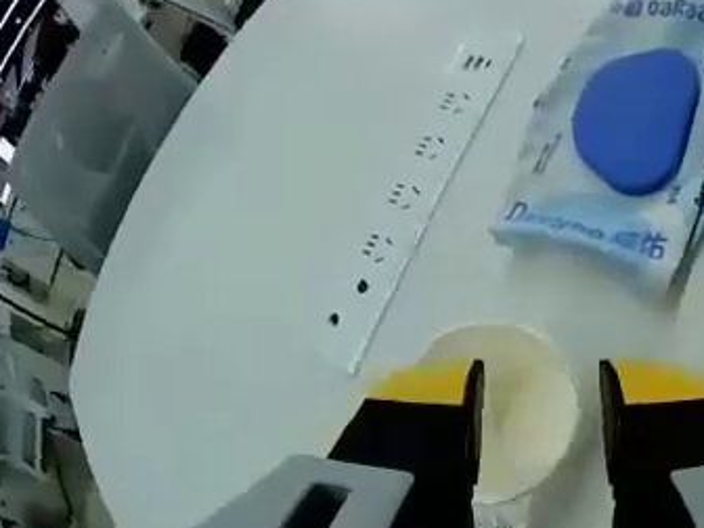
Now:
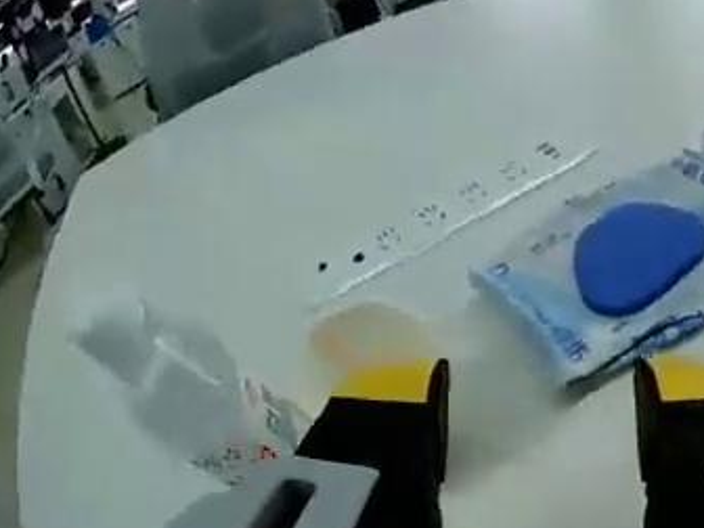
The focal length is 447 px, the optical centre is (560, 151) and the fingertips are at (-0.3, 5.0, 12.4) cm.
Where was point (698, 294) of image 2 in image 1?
out of view
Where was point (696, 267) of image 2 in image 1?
[700, 98]
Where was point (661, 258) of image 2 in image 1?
[667, 105]
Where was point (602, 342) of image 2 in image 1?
[672, 222]
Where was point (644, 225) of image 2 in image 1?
[627, 82]
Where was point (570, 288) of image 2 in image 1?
[599, 186]
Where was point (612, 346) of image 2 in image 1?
[683, 221]
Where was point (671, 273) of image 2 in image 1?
[685, 116]
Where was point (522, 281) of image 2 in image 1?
[549, 209]
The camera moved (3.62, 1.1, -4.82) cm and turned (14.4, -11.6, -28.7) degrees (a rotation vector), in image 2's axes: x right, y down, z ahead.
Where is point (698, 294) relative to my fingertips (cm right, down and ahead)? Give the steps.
Match in image 1: out of view, so can't triangulate
Estimated depth: about 27.6 cm
Right of the camera: about 9.2 cm
Down from the camera: about 9.5 cm
Offset = (right, down, depth) - fingertips = (9.2, 9.5, 27.6) - (-0.3, 5.0, 12.4) = (9.5, 4.5, 15.2) cm
If I closed now, would that point be between the fingertips? no
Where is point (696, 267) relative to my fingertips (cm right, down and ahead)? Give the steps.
Match in image 1: (700, 98)
Lens distortion: small
Corrected for the turn = (700, 98) rotated by (-14.4, 11.6, 28.7) degrees = (789, 314)
Shift in x = 789 - 696 = 93 px
Pixels from centre = 789 - 560 = 229 px
Depth = (focal length * move right - pixels from centre * move ahead) / shift = (447 * 3.62 - 229 * (-4.82)) / 93 = (1618.14 - (-1103.78)) / 93 = 2721.92 / 93 = 29.3 cm
Right of the camera: about 9.4 cm
Down from the camera: about 8.0 cm
Offset = (right, down, depth) - fingertips = (9.4, 8.0, 29.3) - (-0.3, 5.0, 12.4) = (9.7, 3.0, 16.9) cm
If I closed now, would that point be between the fingertips? no
